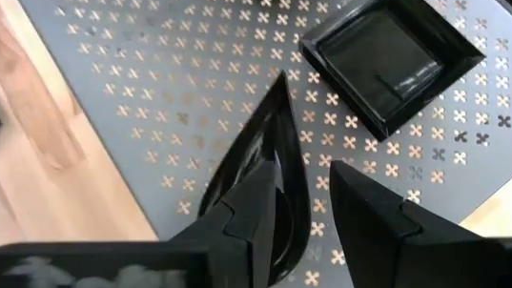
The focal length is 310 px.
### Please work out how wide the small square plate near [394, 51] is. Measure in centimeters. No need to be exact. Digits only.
6

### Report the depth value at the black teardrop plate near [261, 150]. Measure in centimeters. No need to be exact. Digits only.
15

